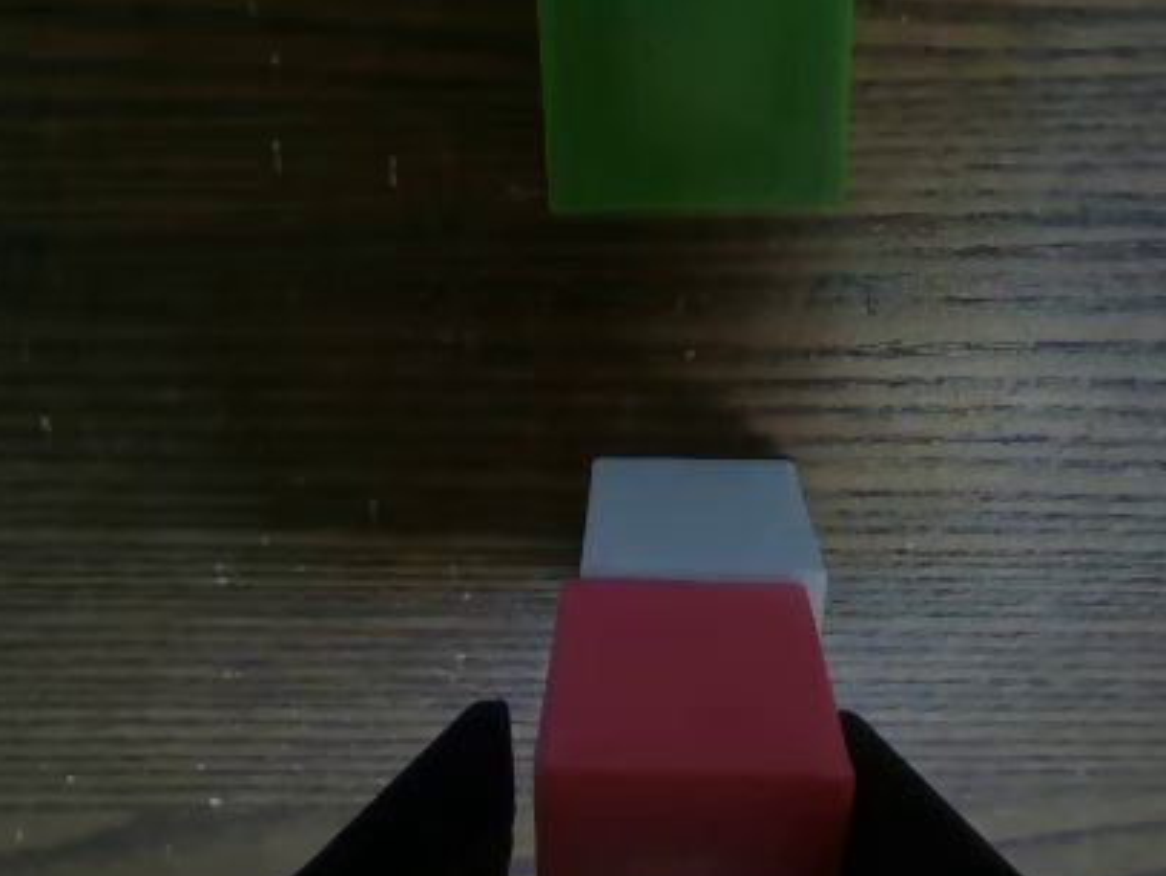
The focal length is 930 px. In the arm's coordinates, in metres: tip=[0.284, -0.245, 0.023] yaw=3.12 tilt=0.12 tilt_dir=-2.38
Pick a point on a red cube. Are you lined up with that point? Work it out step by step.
Red cube: at (693, 722)
Where the gripper would land: (653, 766)
Error right in the image ≈ 0.004 m
Error up in the image ≈ 0.016 m
Image right, in the arm's axes = (cos(yaw), sin(yaw)) = (cos(3.12), sin(3.12)) = (-1.000, 0.022)
Image up, in the arm's axes = (-sin(yaw), cos(yaw)) = (-0.022, -1.000)
Move = error right * image right + error up * image up = 0.004 * (-1.000, 0.022) + 0.016 * (-0.022, -1.000) = (-0.004, -0.016) m
New position = tip + move = (0.284, -0.245) + (-0.004, -0.016) = (0.280, -0.261) m
Distance to move = sqrt((-0.004)^2 + (-0.016)^2) = 0.016 m
Lined up (within 0.02 m)? 0.016 < 0.02, so yes
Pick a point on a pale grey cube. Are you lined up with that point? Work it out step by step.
Pale grey cube: at (702, 527)
Where the gripper would land: (653, 766)
Error right in the image ≈ 0.007 m
Error up in the image ≈ 0.019 m
Image right, in the arm's axes = (cos(yaw), sin(yaw)) = (cos(3.12), sin(3.12)) = (-1.000, 0.022)
Image up, in the arm's axes = (-sin(yaw), cos(yaw)) = (-0.022, -1.000)
Move = error right * image right + error up * image up = 0.007 * (-1.000, 0.022) + 0.019 * (-0.022, -1.000) = (-0.007, -0.019) m
New position = tip + move = (0.284, -0.245) + (-0.007, -0.019) = (0.277, -0.264) m
Distance to move = sqrt((-0.007)^2 + (-0.019)^2) = 0.02025 m
Lined up (within 0.02 m)? 0.02025 >= 0.02, so no
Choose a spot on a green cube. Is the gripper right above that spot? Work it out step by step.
Green cube: at (696, 47)
Where the gripper would land: (653, 766)
Error right in the image ≈ 0.005 m
Error up in the image ≈ 0.069 m
Image right, in the arm's axes = (cos(yaw), sin(yaw)) = (cos(3.12), sin(3.12)) = (-1.000, 0.022)
Image up, in the arm's axes = (-sin(yaw), cos(yaw)) = (-0.022, -1.000)
Move = error right * image right + error up * image up = 0.005 * (-1.000, 0.022) + 0.069 * (-0.022, -1.000) = (-0.007, -0.069) m
New position = tip + move = (0.284, -0.245) + (-0.007, -0.069) = (0.277, -0.314) m
Distance to move = sqrt((-0.007)^2 + (-0.069)^2) = 0.069 m
Lined up (within 0.02 m)? 0.069 >= 0.02, so no
